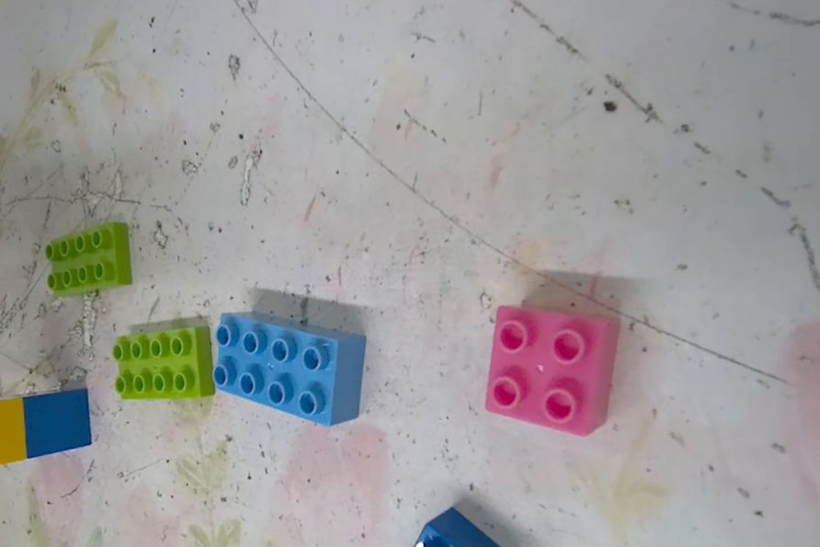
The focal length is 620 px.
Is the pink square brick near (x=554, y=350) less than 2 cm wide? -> no
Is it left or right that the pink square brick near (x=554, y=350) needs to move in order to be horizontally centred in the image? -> left
